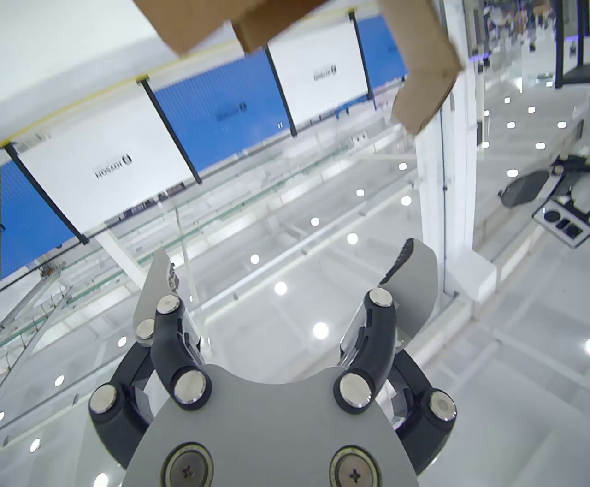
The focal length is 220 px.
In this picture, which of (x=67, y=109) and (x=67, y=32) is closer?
(x=67, y=32)

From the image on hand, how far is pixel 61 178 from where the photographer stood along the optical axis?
7.048 ft

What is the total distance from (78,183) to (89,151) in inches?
13.88

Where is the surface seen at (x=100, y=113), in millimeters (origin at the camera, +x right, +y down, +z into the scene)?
(-1842, -1272, 2139)

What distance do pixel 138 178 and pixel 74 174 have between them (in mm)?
592

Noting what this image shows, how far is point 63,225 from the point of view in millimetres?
2280

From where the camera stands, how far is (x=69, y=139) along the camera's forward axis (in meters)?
2.091

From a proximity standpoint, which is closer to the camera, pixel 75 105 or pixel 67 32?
pixel 67 32

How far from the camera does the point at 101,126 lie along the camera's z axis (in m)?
2.173

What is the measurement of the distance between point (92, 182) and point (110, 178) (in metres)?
0.177

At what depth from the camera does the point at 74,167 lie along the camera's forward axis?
217.1 cm

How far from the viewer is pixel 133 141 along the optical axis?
2.325 meters

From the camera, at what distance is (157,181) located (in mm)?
2542

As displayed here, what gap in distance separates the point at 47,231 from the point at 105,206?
0.619m

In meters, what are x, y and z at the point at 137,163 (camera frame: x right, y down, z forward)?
(-1.599, -0.822, 2.398)

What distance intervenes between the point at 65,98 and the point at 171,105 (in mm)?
966

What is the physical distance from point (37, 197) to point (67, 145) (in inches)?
24.05

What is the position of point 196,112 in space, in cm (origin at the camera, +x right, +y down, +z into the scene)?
(-100.2, -146.8, 253.3)

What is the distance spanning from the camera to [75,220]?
2311 millimetres

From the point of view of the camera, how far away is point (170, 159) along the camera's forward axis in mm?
2531

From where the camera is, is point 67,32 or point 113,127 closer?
point 67,32
